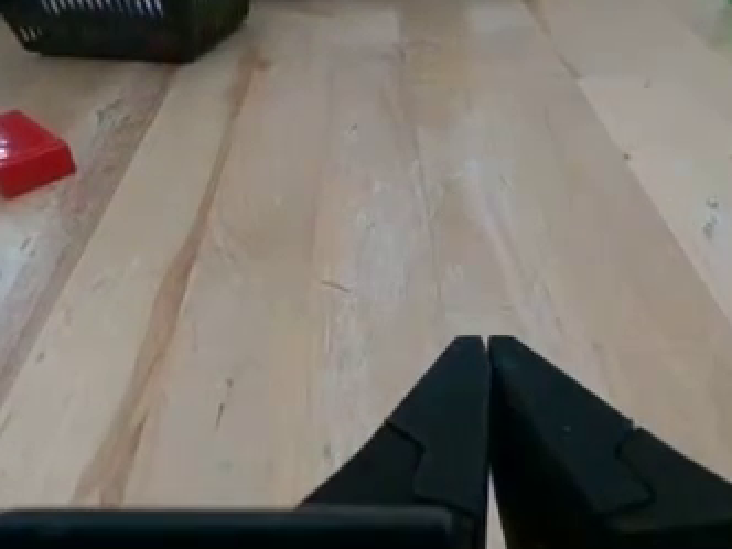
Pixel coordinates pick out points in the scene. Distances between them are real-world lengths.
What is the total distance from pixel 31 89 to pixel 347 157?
22.7cm

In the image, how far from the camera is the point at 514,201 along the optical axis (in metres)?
0.301

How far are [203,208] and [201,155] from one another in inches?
2.04

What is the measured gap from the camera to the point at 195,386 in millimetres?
232

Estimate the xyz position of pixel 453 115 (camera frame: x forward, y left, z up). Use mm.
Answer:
(371, -46, 83)

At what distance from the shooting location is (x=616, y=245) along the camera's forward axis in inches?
10.65

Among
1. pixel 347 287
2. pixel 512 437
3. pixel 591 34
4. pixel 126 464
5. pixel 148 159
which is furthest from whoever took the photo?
pixel 591 34

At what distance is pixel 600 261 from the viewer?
0.865 ft

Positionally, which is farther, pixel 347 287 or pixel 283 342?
pixel 347 287

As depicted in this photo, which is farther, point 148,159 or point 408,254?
point 148,159

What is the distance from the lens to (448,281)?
0.262 meters

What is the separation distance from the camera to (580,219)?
0.939ft

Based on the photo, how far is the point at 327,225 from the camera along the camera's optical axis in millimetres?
299

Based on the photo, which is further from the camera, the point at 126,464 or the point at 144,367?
the point at 144,367

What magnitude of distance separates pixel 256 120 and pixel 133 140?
0.064m

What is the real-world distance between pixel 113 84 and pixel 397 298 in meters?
0.279

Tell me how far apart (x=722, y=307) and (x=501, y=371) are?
0.181 m

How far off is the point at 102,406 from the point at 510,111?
246 mm

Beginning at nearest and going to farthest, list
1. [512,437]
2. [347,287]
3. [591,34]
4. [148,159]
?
[512,437] → [347,287] → [148,159] → [591,34]

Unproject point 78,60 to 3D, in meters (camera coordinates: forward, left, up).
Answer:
(0.483, 0.189, 0.141)

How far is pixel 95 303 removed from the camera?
10.69 inches

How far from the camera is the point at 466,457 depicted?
2.70 inches

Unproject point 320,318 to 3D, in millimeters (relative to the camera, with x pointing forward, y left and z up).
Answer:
(253, 15, -15)
